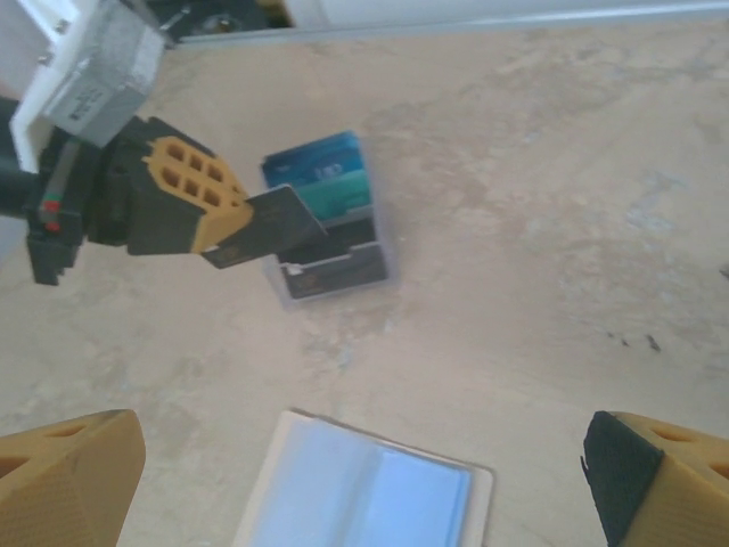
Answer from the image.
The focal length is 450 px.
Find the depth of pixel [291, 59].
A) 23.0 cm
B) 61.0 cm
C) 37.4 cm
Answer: B
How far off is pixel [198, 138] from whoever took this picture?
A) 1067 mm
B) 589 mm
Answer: B
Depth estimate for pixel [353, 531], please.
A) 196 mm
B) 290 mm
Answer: B
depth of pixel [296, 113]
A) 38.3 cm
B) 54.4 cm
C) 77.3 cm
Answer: B
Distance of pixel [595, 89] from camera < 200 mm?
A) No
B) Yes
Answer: A
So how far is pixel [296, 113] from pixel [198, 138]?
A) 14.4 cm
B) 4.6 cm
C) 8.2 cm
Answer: A
